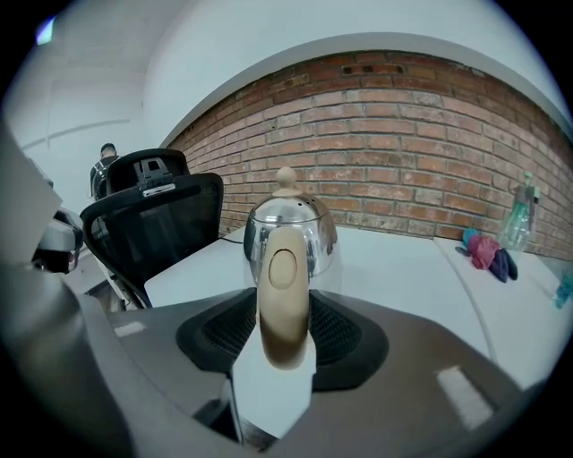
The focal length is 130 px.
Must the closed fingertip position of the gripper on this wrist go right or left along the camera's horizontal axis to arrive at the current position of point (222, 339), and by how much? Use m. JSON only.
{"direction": "left", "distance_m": 0.030}

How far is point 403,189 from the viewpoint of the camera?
39.3cm

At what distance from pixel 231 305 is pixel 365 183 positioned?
1.799 feet

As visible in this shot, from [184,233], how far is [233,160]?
0.506 metres

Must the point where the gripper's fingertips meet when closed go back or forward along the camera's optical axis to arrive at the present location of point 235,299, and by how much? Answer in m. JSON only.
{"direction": "back", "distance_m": 0.023}

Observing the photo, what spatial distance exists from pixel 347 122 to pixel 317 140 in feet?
0.445

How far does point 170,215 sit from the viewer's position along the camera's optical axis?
0.375m

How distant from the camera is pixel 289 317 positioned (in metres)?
0.086

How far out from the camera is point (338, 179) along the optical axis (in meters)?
0.502

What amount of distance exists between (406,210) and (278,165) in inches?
22.53

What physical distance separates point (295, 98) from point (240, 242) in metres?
0.639

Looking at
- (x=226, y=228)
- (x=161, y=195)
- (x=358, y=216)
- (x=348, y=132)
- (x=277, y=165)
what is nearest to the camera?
(x=161, y=195)

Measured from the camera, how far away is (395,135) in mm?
344

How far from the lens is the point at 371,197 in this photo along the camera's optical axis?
463mm

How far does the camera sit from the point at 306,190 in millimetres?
585

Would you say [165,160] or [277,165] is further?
[277,165]

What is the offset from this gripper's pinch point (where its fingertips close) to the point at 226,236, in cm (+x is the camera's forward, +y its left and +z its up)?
(44.0, 23.6, -0.6)

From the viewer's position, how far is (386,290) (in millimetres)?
241

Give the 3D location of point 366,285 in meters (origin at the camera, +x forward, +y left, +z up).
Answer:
(0.265, -0.187, -0.144)

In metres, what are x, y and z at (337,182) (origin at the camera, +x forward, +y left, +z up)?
(0.508, -0.213, 0.159)

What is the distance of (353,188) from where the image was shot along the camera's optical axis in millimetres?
487

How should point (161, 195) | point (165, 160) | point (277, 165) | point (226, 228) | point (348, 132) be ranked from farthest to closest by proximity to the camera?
point (226, 228) > point (277, 165) > point (348, 132) > point (165, 160) > point (161, 195)

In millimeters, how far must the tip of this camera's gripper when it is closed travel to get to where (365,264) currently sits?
327

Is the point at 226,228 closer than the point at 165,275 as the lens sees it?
No

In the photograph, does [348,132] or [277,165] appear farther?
[277,165]

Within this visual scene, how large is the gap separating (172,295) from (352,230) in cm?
63.6

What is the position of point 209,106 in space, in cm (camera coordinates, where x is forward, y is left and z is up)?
(59.3, 44.1, 69.2)
